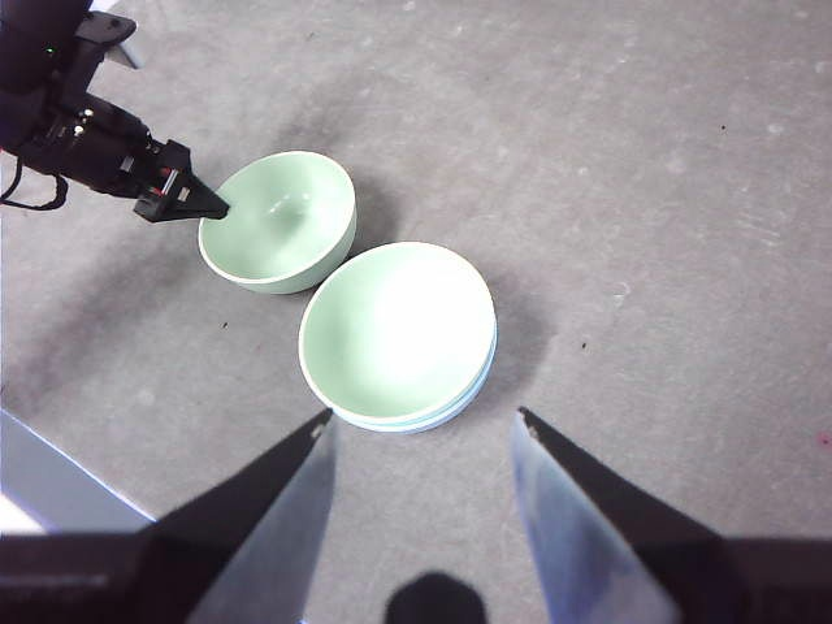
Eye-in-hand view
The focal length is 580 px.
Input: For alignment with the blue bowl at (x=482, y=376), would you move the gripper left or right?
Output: right
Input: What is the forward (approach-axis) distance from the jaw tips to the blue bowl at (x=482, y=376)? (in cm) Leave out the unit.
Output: 22.5
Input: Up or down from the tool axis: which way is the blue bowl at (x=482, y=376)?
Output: down
